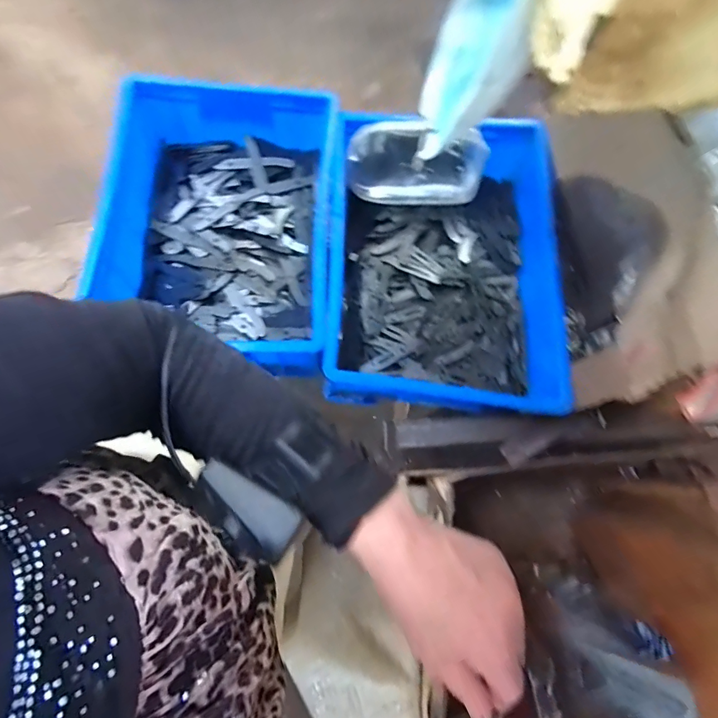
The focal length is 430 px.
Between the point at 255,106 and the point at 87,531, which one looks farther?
the point at 255,106

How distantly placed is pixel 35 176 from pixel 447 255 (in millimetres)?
1548

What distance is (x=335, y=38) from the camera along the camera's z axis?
1501 mm

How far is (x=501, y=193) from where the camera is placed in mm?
738

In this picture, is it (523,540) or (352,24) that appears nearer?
(523,540)

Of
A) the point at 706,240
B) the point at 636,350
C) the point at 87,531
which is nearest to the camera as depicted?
the point at 87,531

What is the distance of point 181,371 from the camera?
26.2cm

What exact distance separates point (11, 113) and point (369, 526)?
74.04 inches

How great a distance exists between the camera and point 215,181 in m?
0.674

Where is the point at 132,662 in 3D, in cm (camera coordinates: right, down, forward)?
(-9.2, 12.2, 17.0)

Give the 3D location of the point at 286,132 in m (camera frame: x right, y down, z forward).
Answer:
(-0.116, -0.357, 0.668)

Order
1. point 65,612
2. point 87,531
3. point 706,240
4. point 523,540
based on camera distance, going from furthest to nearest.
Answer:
1. point 523,540
2. point 706,240
3. point 87,531
4. point 65,612

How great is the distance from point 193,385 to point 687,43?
0.352 meters

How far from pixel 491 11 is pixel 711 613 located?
1.736ft

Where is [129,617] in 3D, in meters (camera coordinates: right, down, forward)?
(-0.096, 0.108, 0.175)

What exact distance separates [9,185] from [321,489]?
180.3 centimetres

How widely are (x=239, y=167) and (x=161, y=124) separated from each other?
130mm

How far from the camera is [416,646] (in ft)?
0.817

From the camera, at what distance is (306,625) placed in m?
0.553

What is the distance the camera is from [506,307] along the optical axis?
622 mm

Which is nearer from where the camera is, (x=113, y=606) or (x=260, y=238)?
(x=113, y=606)

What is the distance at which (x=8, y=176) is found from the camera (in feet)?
4.651

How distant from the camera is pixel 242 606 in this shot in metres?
0.212
